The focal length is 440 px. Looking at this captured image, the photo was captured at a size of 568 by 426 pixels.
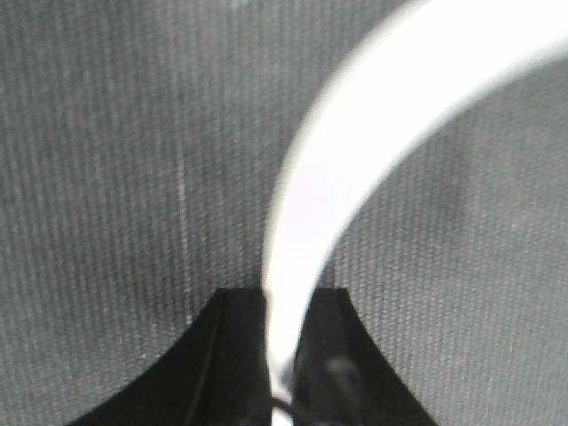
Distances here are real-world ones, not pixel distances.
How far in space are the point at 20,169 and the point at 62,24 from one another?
0.031 m

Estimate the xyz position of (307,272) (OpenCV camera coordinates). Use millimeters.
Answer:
(8, 19, 103)

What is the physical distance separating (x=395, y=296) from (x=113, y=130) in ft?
0.260

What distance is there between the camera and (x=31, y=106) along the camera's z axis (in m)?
0.091

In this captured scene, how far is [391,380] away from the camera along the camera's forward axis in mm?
77

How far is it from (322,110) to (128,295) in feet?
0.205

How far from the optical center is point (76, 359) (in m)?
0.108

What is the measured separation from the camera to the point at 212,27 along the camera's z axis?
3.56 inches

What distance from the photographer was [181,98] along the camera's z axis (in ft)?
0.306

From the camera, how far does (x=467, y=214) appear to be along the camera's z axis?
0.108m

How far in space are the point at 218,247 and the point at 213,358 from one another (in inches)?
1.13

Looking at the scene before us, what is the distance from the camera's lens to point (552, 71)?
10.0 cm

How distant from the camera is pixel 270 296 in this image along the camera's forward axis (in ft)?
0.336

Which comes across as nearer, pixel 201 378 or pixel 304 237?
pixel 201 378

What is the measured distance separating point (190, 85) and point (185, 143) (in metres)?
0.012

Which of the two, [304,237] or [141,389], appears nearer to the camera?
[141,389]

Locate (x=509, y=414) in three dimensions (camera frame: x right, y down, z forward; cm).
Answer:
(7.0, 6.5, 12.8)

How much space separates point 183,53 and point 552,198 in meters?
0.095

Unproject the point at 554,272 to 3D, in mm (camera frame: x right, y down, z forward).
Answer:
(75, 22, 116)

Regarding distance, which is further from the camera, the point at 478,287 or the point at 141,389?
the point at 478,287

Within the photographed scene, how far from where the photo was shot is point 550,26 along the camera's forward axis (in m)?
0.097
